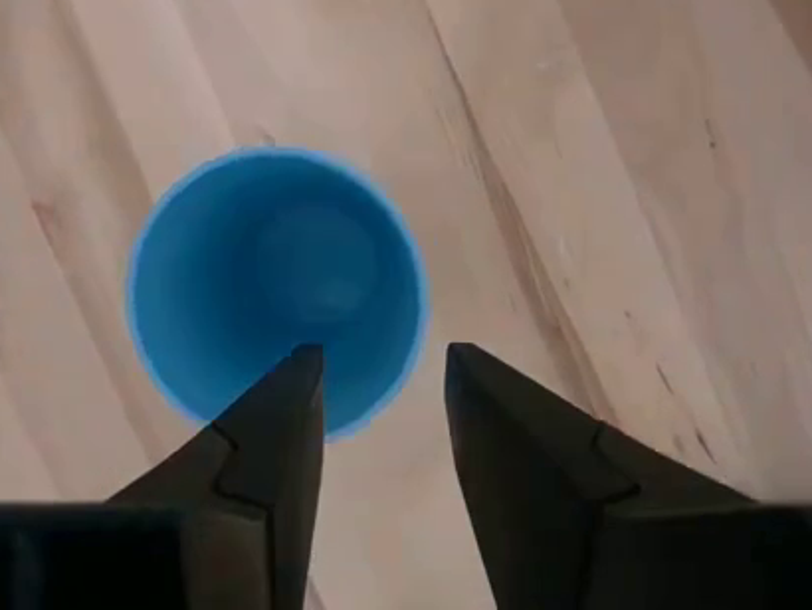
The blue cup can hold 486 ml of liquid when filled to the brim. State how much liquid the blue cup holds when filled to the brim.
The blue cup holds 486 ml when filled to the brim.
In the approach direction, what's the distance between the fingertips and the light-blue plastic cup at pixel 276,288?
152 mm
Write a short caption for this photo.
Blue cup beneath a gripper
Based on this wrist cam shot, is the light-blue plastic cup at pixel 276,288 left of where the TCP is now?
Yes
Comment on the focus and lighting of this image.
The image is a little soft, with dim lighting and very dark gripper fingers.
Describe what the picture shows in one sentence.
An empty blue cup stands on a light wooden surface, seen from above, with two dark gripper fingers reaching in from the bottom edge.
